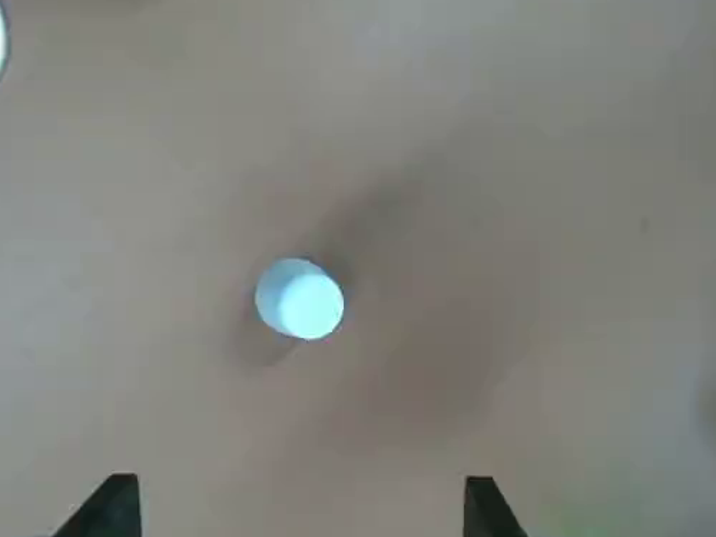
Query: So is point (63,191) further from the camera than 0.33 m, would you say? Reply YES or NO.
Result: YES
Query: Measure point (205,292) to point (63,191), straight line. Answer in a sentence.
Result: I'd say 0.152 m.
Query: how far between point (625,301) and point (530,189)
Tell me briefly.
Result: approx 0.189 m
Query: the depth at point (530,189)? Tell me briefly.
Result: Close to 0.629 m.
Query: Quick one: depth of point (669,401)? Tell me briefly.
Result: Maybe 0.710 m.
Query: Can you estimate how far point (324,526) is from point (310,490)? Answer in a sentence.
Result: My estimate is 0.045 m.
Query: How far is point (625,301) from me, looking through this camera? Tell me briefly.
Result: Roughly 0.679 m from the viewpoint.
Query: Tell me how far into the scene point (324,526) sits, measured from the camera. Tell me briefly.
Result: Close to 0.575 m.
